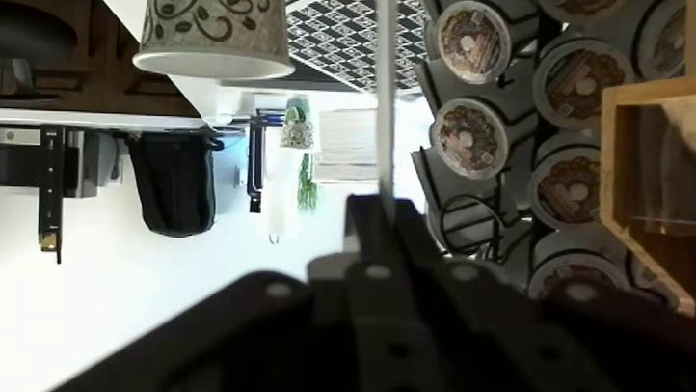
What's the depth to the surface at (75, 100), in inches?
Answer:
Somewhere near 107.8 in.
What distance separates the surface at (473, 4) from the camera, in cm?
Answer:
That's 41.8 cm.
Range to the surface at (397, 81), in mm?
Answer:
Looks like 808 mm.
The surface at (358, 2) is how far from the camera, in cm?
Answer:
It's roughly 63.2 cm from the lens.
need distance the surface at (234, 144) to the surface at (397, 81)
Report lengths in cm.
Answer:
I get 258.7 cm.
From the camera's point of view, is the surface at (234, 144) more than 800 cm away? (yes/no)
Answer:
No
